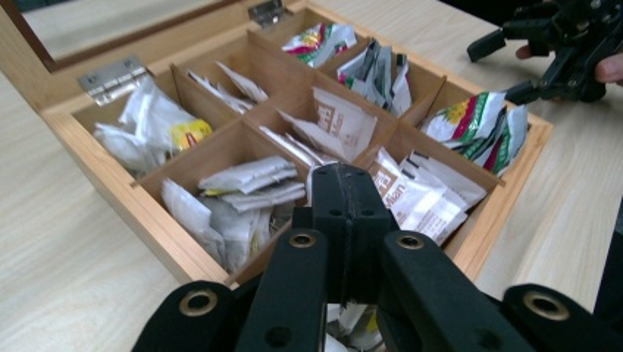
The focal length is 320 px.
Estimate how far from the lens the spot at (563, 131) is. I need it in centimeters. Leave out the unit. 33.2
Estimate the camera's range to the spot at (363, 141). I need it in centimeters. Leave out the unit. 22.2
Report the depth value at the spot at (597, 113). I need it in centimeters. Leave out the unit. 35.8
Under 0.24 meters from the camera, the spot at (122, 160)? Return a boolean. True
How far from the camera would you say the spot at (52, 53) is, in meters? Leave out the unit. 0.325
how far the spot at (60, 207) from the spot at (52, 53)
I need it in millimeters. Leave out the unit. 201
